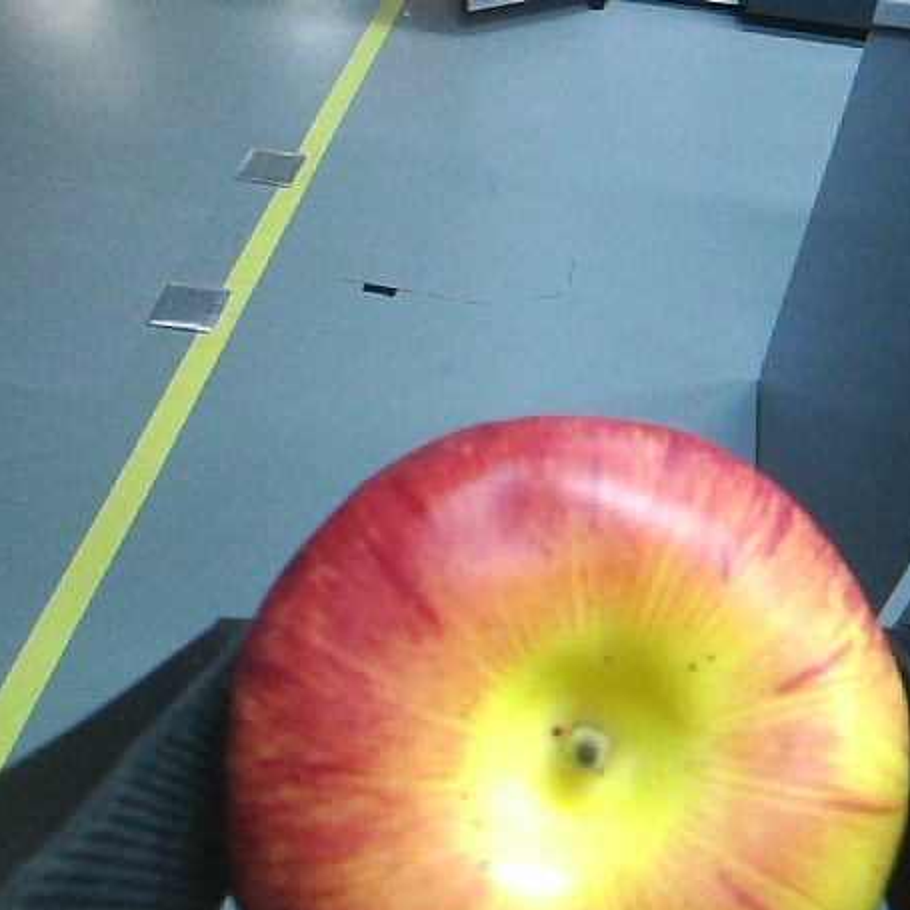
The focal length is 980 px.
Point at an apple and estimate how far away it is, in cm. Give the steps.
Pixel: (569, 699)
Endpoints: (235, 688), (901, 688)
Span in the image = 901 - 235 = 666 px
Physical span ≈ 6.9 cm
Depth = focal length * physical span / span in the image = 980 * 6.9 / 666 = 10.2 cm
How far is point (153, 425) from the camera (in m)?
1.658
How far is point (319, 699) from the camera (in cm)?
9.8
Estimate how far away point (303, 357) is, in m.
1.773
